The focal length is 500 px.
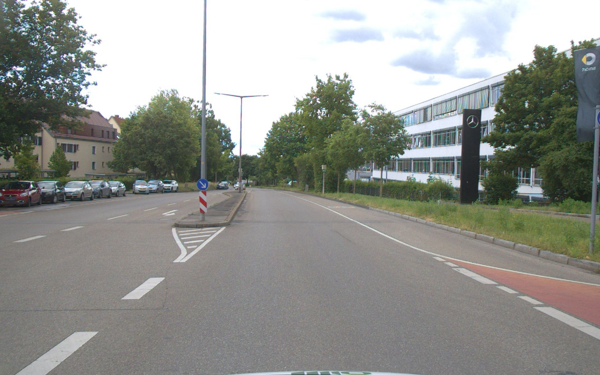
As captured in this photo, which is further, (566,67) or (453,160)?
(453,160)

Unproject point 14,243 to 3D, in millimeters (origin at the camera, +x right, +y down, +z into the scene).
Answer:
(-7239, 1410, 12584)

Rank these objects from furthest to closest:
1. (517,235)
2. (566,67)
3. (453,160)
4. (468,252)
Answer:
1. (453,160)
2. (566,67)
3. (517,235)
4. (468,252)

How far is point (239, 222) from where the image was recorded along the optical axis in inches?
747

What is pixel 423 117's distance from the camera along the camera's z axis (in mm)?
77245

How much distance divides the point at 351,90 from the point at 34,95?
33.1 metres

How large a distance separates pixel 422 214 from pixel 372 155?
1350cm

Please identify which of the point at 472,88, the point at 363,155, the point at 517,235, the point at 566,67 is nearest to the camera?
the point at 517,235

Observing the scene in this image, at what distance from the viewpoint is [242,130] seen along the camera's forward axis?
62.1 m

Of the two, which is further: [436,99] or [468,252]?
[436,99]

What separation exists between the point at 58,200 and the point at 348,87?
104ft

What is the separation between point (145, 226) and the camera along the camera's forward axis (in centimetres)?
1774

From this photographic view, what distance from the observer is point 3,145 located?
31.6 m

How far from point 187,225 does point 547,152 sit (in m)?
21.2

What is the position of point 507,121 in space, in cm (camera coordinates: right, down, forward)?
(1296, -386, 3237)

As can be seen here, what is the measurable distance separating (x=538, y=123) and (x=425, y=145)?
46.3m

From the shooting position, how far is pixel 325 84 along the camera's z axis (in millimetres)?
57277

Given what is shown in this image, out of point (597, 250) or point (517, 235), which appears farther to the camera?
point (517, 235)

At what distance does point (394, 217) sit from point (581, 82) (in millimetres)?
10824

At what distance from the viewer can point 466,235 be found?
1471cm

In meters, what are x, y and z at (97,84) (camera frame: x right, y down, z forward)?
(-13.25, -6.08, 32.17)

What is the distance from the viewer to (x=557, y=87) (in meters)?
30.7

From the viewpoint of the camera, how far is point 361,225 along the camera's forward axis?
18.1 metres
